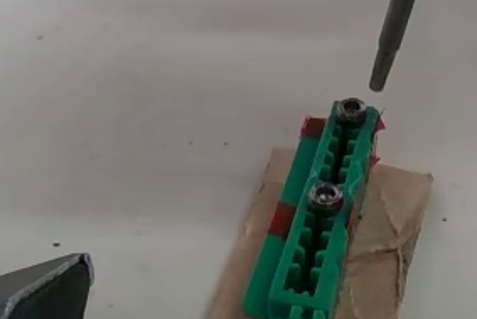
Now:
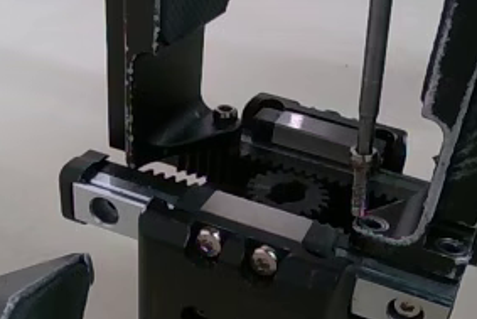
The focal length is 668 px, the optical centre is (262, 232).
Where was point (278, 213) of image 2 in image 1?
moved
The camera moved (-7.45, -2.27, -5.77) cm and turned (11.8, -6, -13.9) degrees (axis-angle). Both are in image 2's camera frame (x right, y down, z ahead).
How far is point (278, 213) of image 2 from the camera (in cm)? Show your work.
Match in image 1: it moved, so can't triangulate
Depth by eye ≈ 11.3 cm
